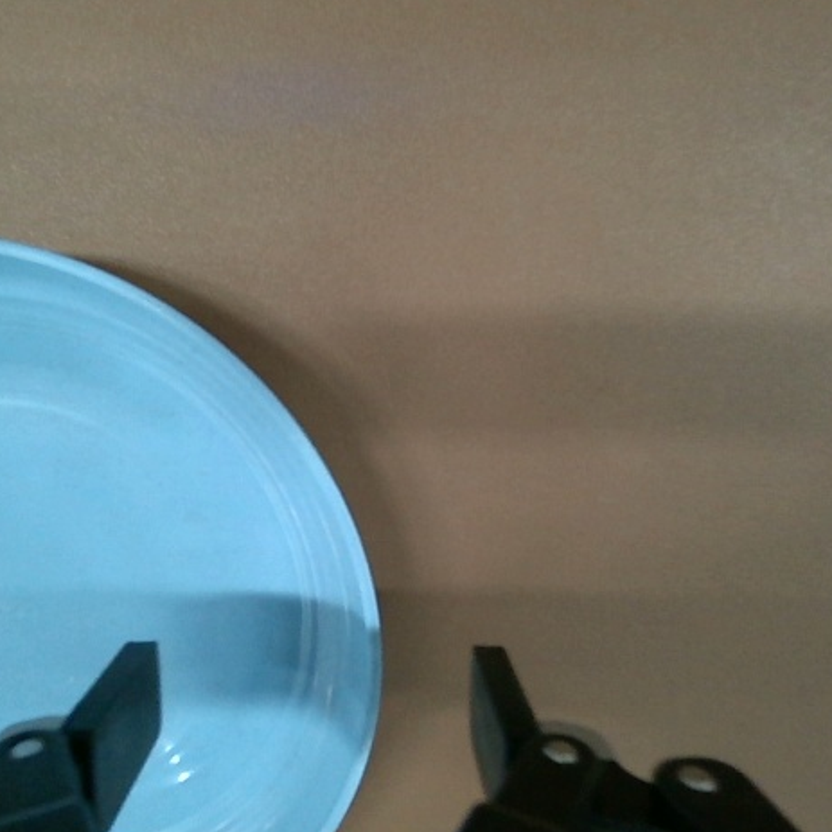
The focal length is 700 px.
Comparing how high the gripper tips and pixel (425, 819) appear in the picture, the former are higher.
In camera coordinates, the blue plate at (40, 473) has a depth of 176 mm.
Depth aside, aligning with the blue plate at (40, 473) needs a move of 72 mm to the left and 45 mm up.
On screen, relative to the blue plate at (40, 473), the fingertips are lower.
